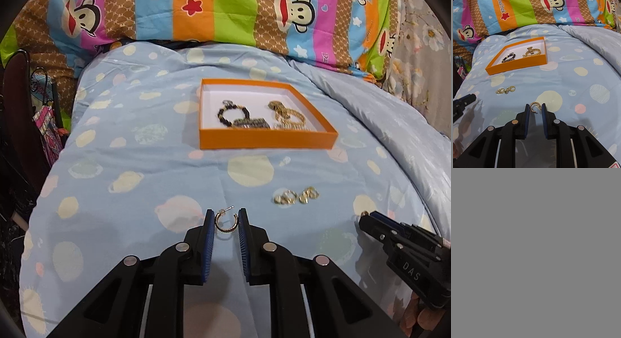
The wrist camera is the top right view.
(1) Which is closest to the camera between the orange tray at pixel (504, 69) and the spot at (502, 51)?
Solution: the orange tray at pixel (504, 69)
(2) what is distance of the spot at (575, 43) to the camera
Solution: 28.8 cm
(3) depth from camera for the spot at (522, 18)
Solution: 44.5 cm
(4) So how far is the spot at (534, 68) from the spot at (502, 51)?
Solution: 23.8 cm
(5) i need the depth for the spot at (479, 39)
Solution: 48.8 cm
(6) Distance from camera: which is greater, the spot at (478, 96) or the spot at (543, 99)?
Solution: the spot at (478, 96)
